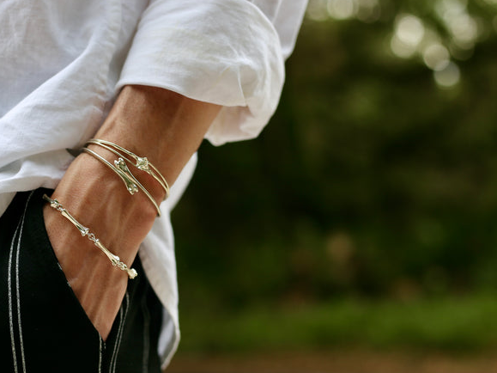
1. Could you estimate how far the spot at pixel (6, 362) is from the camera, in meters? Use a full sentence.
The camera is separated from the spot at pixel (6, 362) by 0.691 m.
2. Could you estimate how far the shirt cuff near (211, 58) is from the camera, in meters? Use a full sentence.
The camera is separated from the shirt cuff near (211, 58) by 0.721 m.
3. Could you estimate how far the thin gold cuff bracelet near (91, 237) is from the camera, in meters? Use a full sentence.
The camera is separated from the thin gold cuff bracelet near (91, 237) by 0.696 m.
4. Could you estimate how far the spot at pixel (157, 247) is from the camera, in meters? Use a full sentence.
The camera is separated from the spot at pixel (157, 247) by 0.789 m.
